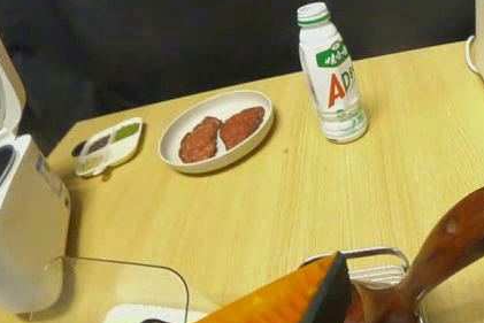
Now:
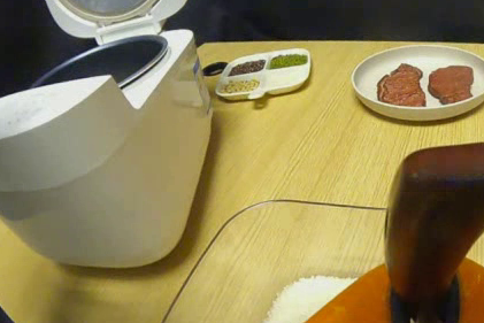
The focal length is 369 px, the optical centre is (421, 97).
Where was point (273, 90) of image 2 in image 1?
[112, 163]
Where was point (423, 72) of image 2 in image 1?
[221, 122]
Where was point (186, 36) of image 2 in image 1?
[27, 140]
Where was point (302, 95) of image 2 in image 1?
[134, 163]
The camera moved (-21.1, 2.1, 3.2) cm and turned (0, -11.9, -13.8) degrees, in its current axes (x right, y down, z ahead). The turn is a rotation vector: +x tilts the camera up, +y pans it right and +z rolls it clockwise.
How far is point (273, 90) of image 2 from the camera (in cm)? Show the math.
In image 1: (112, 163)
Lens distortion: too large to triangulate
Depth by eye ≈ 52.7 cm
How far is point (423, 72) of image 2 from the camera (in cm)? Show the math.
In image 1: (221, 122)
Lens distortion: too large to triangulate
Depth by eye ≈ 55.8 cm
